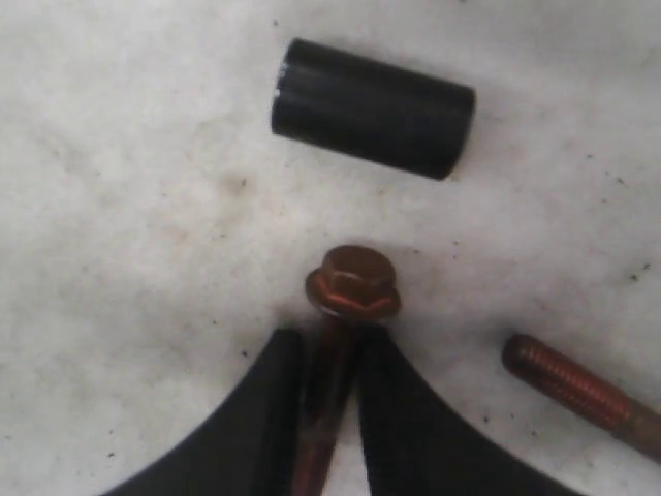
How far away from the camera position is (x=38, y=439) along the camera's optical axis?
13.6cm

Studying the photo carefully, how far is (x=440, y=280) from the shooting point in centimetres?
11.2

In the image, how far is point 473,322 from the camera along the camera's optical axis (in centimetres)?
11.5

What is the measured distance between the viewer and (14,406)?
0.436ft

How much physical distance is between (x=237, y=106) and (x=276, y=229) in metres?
0.027

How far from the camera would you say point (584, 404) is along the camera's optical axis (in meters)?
0.110

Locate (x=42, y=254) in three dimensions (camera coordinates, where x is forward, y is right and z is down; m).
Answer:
(0.117, -0.067, 0.007)

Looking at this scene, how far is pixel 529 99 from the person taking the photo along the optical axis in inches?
3.88

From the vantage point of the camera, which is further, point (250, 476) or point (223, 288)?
point (223, 288)

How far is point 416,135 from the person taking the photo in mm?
87

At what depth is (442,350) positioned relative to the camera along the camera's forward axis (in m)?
0.118

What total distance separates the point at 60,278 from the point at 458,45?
0.102 m

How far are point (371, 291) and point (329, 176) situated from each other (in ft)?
0.084

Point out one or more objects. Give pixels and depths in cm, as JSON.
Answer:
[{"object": "loose black sleeve", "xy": [372, 106], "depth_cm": 8.6}, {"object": "rusty bolt", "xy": [351, 282], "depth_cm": 10.2}]

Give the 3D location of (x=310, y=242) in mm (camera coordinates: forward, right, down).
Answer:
(112, -5, 4)

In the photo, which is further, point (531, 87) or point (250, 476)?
point (531, 87)

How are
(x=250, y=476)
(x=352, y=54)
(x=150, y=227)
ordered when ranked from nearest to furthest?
1. (x=250, y=476)
2. (x=352, y=54)
3. (x=150, y=227)

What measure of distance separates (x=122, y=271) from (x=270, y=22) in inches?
2.55
